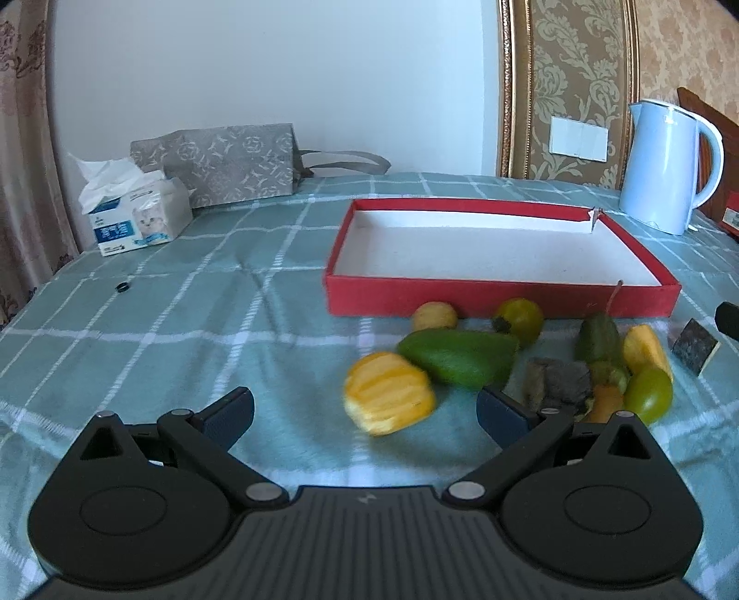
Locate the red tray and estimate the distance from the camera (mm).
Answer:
(499,297), 232 mm

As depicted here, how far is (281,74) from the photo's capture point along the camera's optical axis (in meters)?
0.645

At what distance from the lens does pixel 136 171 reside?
0.363m

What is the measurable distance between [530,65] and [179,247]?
2.459ft

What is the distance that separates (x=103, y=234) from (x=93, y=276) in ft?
0.254

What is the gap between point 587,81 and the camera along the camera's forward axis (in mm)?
551

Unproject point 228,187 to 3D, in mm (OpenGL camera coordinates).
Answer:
(-214, 187, -485)

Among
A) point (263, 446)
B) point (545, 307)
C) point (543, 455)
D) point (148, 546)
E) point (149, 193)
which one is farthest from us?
point (149, 193)

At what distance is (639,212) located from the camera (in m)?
0.451

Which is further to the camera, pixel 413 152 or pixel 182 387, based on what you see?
pixel 413 152

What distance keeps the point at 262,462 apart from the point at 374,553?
0.129 meters

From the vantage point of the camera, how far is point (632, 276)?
0.285 m

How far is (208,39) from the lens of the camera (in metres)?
0.575

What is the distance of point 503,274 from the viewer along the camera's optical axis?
0.967ft

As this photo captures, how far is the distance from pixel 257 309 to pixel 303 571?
240 mm

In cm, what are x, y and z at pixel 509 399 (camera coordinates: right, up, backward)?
(5.1, -3.3, -11.4)

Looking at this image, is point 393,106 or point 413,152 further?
point 413,152

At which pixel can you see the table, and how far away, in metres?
(162, 296), 0.292 metres

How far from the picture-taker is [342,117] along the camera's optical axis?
0.711m

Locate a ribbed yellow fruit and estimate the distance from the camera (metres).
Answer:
[389, 399], 0.165 metres
